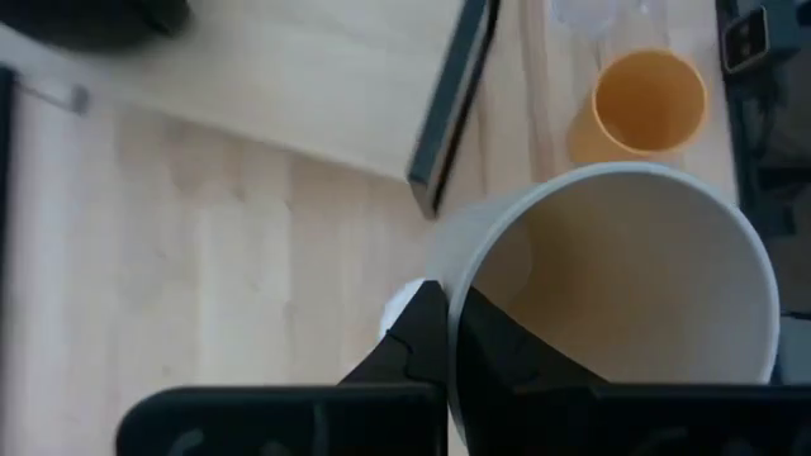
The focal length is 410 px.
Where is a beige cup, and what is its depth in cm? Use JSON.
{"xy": [643, 112], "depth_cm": 33.6}
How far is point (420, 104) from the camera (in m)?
0.252
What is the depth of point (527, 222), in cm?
17.1
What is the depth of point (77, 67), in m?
0.271
